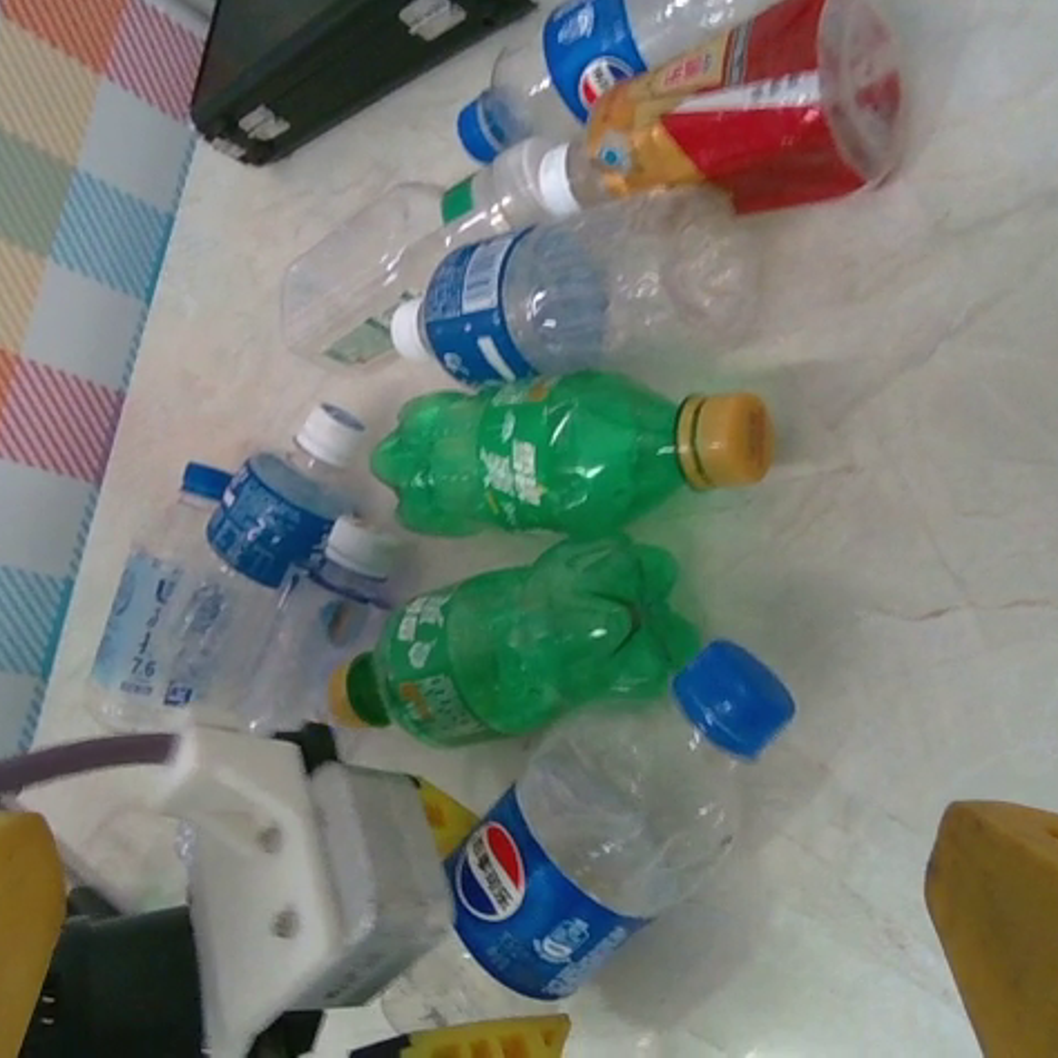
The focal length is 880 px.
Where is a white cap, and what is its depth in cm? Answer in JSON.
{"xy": [333, 434], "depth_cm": 42.7}
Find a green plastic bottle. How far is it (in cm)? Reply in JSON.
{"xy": [485, 657], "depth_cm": 29.7}
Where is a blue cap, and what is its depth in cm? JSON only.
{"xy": [728, 690], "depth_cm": 22.9}
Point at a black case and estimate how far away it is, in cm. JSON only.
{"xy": [297, 59], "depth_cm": 51.9}
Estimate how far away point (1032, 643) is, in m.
0.235
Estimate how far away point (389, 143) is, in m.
0.536
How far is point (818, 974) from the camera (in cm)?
25.2
